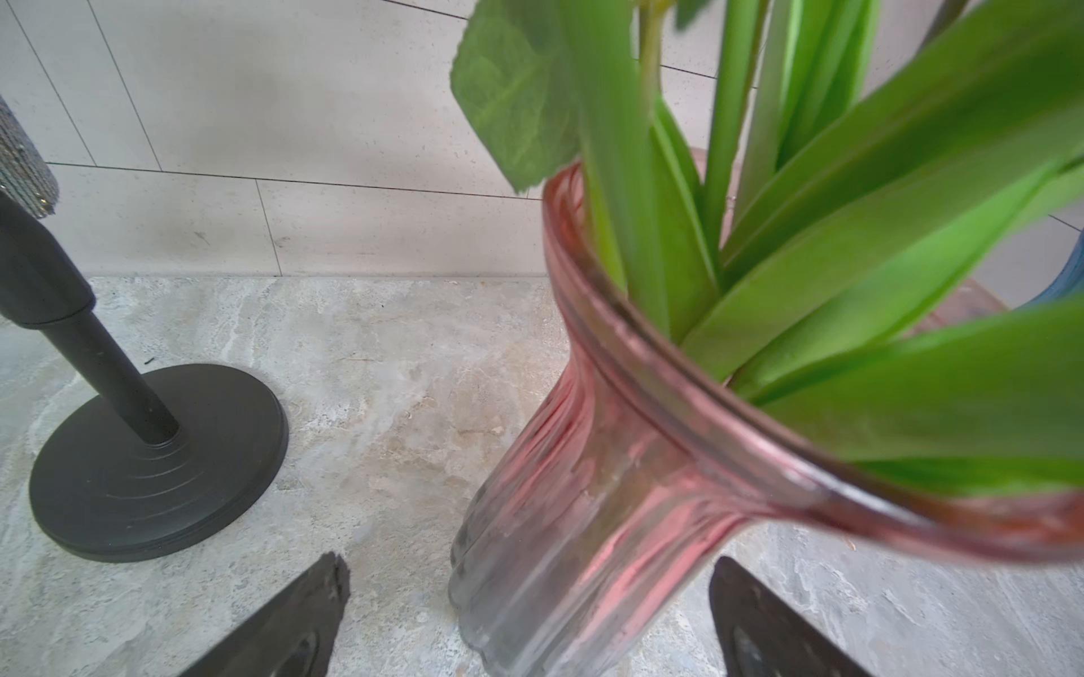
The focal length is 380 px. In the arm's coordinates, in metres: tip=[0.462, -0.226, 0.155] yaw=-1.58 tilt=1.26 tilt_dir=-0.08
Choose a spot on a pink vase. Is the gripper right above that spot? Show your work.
Pink vase: pixel (562, 555)
Where the gripper would land: (475, 652)
Gap right in the image: about 0.017 m
Gap up in the image: about 0.012 m
Image right, in the arm's axes = (cos(yaw), sin(yaw)) = (cos(-1.58), sin(-1.58)) = (-0.009, -1.000)
Image up, in the arm's axes = (-sin(yaw), cos(yaw)) = (1.000, -0.009)
Move = gap right * image right + gap up * image up = 0.017 * (-0.009, -1.000) + 0.012 * (1.000, -0.009) = (0.012, -0.017) m
New position = tip + move = (0.462, -0.226) + (0.012, -0.017) = (0.474, -0.243) m
Distance to move = sqrt(0.012^2 + (-0.017)^2) = 0.021 m
Lined up (within 0.02 m)? 0.021 >= 0.02, so no
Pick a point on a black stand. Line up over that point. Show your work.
Black stand: pixel (164, 457)
Where the gripper would land: (475, 652)
Gap right in the image: about -0.179 m
Gap up in the image: about 0.079 m
Image right, in the arm's axes = (cos(yaw), sin(yaw)) = (cos(-1.58), sin(-1.58)) = (-0.009, -1.000)
Image up, in the arm's axes = (-sin(yaw), cos(yaw)) = (1.000, -0.009)
Move = gap right * image right + gap up * image up = -0.179 * (-0.009, -1.000) + 0.079 * (1.000, -0.009) = (0.081, 0.178) m
New position = tip + move = (0.462, -0.226) + (0.081, 0.178) = (0.543, -0.048) m
Distance to move = sqrt(0.081^2 + 0.178^2) = 0.196 m
Lined up before moving (within 0.02 m)? 0.196 >= 0.02, so no
